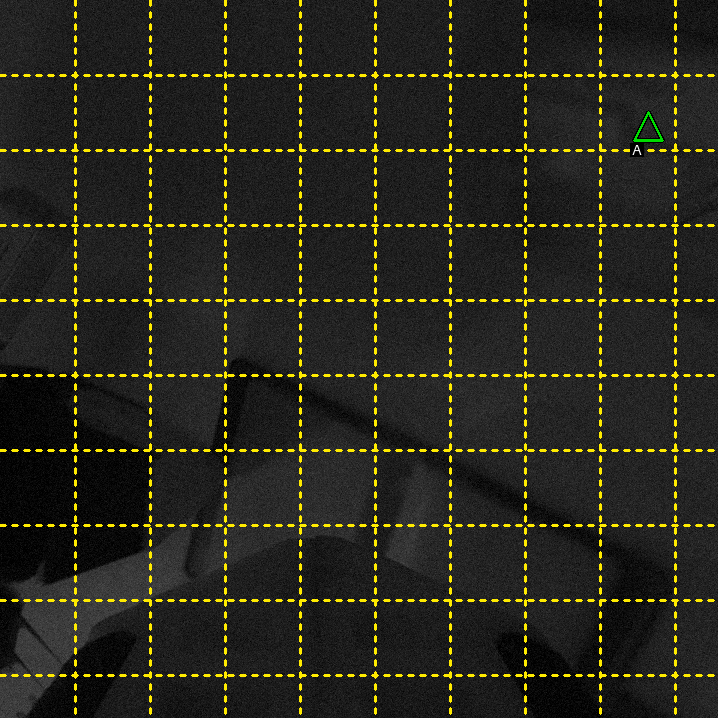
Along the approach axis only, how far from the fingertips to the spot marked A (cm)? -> about 6 centimetres
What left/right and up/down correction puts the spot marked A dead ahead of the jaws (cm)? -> right: 7 centimetres and up: 6 centimetres
